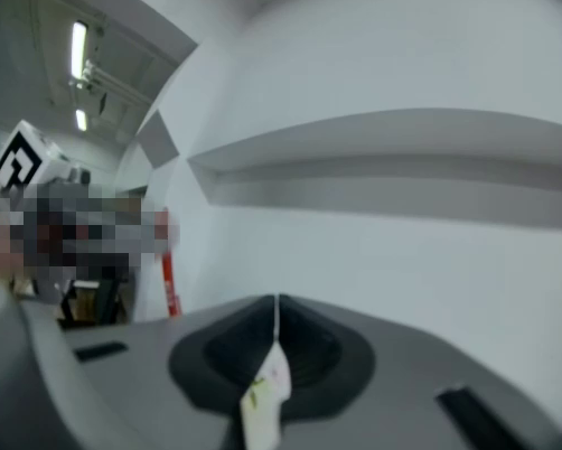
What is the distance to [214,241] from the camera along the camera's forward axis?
2.123 ft

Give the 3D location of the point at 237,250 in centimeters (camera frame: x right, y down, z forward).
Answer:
(-14.8, 8.8, 56.9)

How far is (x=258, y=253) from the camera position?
1.711ft

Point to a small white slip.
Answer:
[263, 402]

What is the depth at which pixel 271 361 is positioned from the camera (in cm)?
42.5

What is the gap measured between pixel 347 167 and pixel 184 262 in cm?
68.0

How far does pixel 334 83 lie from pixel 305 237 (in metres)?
0.37

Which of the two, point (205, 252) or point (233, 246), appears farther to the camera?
point (205, 252)

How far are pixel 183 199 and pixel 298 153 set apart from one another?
470 mm

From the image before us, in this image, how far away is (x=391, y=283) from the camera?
0.32m

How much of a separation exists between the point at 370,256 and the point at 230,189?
0.54 metres

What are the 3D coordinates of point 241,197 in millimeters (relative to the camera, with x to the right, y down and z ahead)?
(-146, -101, 604)

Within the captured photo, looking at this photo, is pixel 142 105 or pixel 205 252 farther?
pixel 142 105

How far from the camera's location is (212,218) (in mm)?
678

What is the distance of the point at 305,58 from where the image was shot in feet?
1.14

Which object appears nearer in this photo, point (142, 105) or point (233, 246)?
point (233, 246)

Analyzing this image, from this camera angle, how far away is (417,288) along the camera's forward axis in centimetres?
29.1

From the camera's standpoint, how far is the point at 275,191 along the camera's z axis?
522 millimetres
